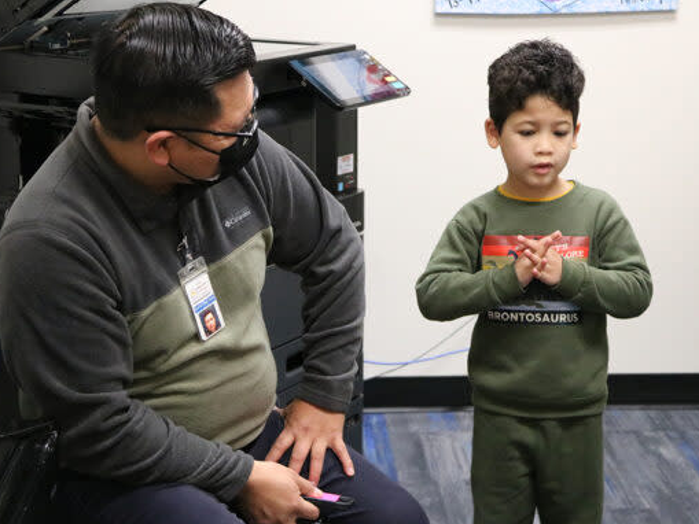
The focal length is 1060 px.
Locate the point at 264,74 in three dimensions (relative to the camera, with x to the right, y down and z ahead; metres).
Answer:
(-0.16, -0.35, 1.98)

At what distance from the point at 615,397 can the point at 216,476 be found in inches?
74.1

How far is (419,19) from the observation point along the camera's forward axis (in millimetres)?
2700

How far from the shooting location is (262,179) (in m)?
1.57

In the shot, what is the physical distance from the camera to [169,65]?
1.31 meters

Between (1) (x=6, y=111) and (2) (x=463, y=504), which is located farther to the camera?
(2) (x=463, y=504)

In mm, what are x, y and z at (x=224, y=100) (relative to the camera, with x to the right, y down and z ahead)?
(-162, -209, 1369)

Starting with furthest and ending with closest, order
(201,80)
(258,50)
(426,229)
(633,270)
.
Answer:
1. (426,229)
2. (258,50)
3. (633,270)
4. (201,80)

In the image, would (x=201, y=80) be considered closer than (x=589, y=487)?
Yes

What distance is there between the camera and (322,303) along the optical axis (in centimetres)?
166

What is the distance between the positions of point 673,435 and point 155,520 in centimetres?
187

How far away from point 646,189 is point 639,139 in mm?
140

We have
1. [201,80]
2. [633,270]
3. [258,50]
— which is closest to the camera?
[201,80]

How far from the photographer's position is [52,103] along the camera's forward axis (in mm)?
1903

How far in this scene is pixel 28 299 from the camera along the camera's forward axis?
1285 mm

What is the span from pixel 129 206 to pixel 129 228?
0.10 ft

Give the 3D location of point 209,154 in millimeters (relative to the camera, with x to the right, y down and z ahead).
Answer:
(-184, -142, 1389)

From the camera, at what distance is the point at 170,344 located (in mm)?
1406

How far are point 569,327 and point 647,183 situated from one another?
1205 millimetres

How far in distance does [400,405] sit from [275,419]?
1395 millimetres

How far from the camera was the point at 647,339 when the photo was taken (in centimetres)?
297

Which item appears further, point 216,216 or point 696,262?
point 696,262

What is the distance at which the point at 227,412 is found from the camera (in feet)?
4.85
